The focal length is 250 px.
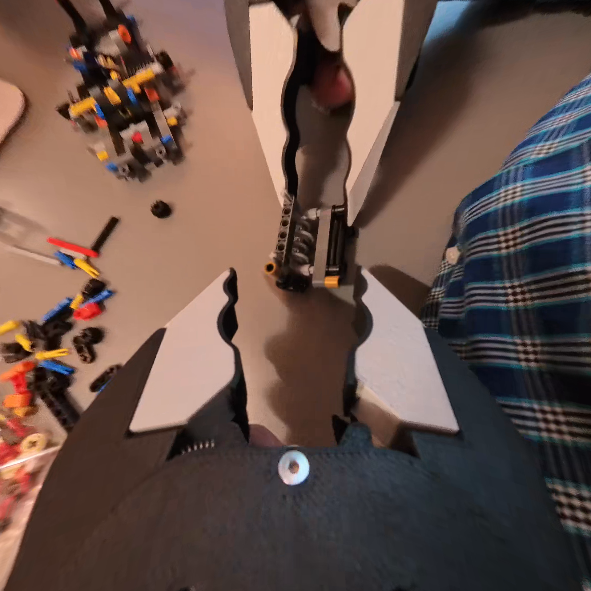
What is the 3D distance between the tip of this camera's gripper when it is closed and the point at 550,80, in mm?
229

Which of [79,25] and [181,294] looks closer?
[181,294]

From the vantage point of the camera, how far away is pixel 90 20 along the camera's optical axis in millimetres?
252

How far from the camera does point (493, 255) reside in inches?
3.78

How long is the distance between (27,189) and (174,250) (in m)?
0.158

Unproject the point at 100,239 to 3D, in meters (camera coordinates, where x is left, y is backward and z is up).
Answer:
(0.153, -0.194, 0.044)

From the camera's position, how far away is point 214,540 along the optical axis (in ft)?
0.133

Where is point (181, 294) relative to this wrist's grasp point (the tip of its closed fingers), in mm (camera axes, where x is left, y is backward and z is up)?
(83, -29, -15)

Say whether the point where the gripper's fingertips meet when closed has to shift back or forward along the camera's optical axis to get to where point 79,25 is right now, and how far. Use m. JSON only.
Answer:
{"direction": "forward", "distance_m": 0.088}

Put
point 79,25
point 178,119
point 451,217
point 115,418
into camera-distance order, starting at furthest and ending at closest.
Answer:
point 79,25, point 178,119, point 451,217, point 115,418

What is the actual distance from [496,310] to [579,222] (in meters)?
0.034

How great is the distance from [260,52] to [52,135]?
230 mm

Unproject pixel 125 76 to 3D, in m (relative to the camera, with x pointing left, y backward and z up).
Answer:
(0.140, -0.205, 0.181)

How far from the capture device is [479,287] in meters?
0.097

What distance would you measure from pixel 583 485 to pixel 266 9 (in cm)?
21.2

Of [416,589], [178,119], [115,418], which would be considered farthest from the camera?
[178,119]

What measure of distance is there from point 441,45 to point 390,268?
0.187 m

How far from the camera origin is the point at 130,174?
7.65 inches

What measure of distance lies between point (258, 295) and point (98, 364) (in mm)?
126

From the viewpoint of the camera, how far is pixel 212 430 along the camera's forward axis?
2.64 inches

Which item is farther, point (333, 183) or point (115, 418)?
point (333, 183)

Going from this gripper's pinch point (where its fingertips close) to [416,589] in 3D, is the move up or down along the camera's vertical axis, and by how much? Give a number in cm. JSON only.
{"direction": "down", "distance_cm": 5.8}

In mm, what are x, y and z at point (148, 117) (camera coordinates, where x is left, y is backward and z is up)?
(124, -210, 151)

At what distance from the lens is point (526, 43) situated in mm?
184

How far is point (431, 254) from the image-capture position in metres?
0.164

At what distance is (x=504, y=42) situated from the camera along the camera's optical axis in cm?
18.7

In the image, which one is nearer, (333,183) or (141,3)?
(333,183)
